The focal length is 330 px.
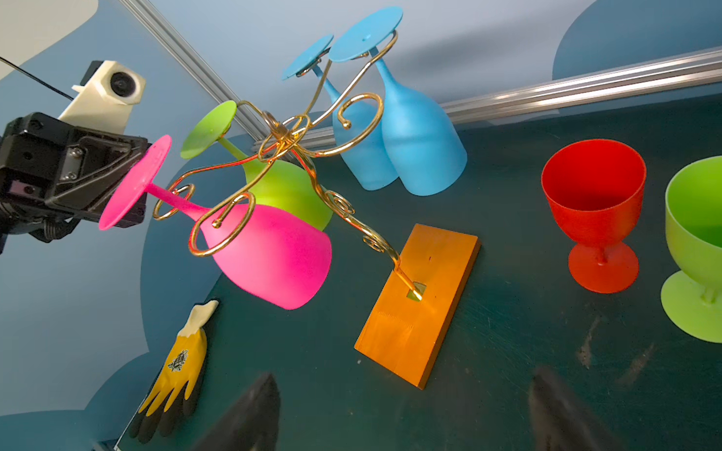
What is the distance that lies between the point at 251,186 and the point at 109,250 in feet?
2.224

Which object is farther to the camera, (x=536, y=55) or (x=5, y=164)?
(x=536, y=55)

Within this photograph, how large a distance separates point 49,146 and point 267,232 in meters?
0.183

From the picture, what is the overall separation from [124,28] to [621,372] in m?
1.075

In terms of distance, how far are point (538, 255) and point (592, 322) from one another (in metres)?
0.104

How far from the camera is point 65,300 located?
738 mm

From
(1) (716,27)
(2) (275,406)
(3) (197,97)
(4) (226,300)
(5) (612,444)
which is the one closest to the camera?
(5) (612,444)

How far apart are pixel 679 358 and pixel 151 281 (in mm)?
971

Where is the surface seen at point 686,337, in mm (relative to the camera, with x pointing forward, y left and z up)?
(311, -335, -108)

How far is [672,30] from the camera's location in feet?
1.262

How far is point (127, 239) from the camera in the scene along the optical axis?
31.81 inches

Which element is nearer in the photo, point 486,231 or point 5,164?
point 5,164

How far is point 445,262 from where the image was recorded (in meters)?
0.499

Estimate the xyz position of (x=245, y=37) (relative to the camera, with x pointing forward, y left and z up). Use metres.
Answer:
(0.736, 0.249, 0.389)

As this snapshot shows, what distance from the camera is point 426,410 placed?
0.423 metres

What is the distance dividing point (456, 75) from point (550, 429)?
0.601 metres

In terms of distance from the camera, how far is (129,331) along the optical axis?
0.819m

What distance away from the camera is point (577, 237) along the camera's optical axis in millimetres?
312

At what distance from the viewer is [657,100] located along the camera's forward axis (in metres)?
0.452

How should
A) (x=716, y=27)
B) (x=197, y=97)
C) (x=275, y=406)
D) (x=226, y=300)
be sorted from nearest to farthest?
(x=275, y=406)
(x=716, y=27)
(x=226, y=300)
(x=197, y=97)

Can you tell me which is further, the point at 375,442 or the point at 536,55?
the point at 536,55

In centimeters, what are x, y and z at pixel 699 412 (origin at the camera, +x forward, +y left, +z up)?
(28.1, -31.3, -16.1)

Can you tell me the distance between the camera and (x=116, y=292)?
2.619 feet
